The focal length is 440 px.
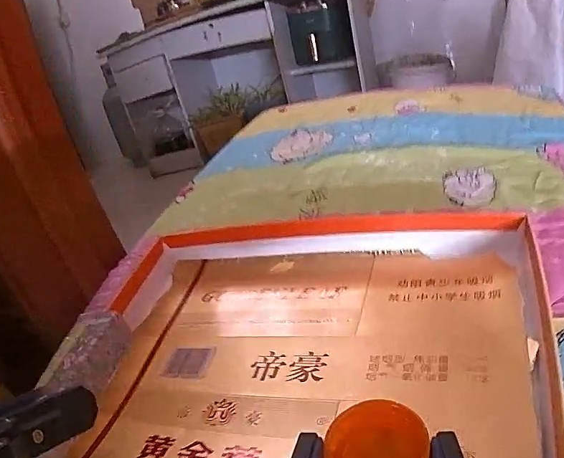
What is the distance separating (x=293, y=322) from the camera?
28.6cm

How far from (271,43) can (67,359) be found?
1.967 m

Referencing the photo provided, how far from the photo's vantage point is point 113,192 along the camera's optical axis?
7.813ft

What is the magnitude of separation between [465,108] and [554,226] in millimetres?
307

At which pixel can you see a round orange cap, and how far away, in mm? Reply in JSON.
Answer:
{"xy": [379, 449], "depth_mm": 104}

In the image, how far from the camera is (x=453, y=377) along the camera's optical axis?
0.210 meters

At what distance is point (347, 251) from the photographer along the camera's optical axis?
32.8cm

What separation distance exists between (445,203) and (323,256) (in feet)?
0.394

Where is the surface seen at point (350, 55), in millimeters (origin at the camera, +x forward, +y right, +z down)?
(1779, 253, -756)

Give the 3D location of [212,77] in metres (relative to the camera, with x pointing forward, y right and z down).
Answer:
(2.153, -0.377, -0.784)

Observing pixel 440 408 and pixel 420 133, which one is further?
pixel 420 133

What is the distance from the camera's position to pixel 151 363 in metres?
0.296

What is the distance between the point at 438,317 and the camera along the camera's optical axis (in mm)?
251

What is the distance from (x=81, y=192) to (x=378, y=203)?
0.301 meters

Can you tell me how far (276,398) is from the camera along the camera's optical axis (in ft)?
0.771

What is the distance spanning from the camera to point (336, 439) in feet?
0.362

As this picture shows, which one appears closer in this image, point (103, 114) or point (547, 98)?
point (547, 98)

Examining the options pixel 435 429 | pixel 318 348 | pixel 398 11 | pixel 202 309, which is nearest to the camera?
pixel 435 429
